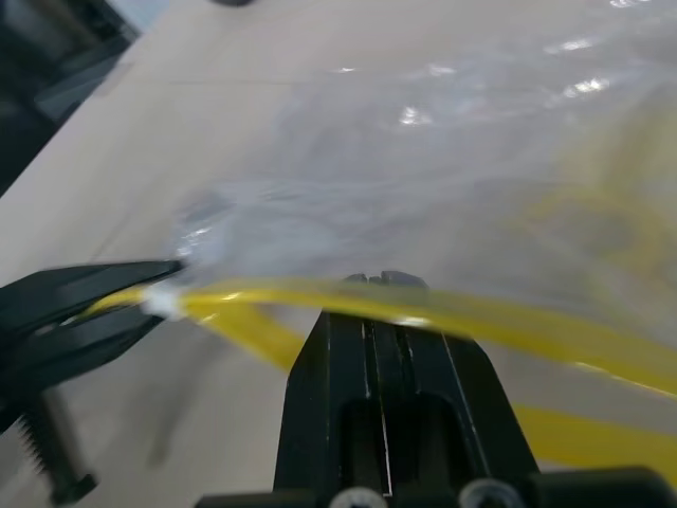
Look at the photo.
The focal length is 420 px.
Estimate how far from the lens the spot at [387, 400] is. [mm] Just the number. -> 63
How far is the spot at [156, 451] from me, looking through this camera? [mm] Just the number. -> 172
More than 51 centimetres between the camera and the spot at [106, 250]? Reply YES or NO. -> NO
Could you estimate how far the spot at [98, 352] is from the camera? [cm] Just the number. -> 14.3
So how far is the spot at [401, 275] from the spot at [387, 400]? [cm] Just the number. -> 3.1
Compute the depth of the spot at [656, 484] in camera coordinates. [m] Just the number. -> 0.049
